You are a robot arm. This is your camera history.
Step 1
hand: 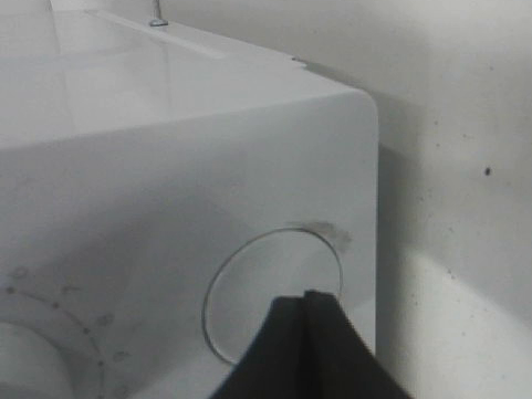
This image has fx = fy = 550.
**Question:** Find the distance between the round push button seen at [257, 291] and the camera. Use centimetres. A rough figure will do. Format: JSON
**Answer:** {"result_cm": 12}

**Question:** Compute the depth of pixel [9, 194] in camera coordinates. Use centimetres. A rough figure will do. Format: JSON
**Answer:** {"result_cm": 10}

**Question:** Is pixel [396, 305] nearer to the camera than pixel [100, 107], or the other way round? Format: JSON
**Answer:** {"result": "pixel [100, 107]"}

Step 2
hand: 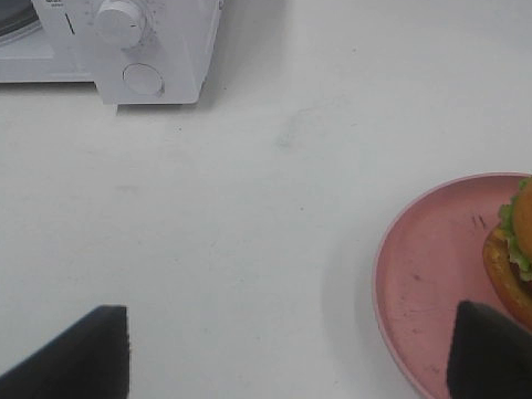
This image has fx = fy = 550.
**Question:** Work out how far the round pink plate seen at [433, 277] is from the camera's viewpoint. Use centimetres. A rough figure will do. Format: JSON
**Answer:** {"result_cm": 39}

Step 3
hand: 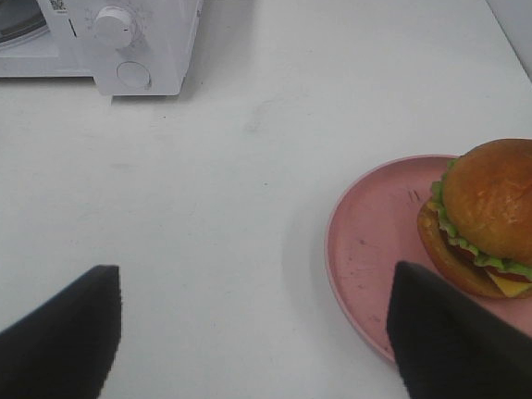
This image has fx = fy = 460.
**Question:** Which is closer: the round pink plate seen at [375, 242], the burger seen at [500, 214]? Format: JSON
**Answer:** {"result": "burger"}

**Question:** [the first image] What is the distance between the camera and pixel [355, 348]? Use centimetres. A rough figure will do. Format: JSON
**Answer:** {"result_cm": 9}

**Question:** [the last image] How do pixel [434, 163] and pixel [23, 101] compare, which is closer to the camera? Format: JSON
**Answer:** {"result": "pixel [434, 163]"}

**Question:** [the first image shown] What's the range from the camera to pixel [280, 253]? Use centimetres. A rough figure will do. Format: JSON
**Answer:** {"result_cm": 12}

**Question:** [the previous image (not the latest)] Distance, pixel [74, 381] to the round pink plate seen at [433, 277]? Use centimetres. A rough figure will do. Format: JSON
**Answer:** {"result_cm": 34}

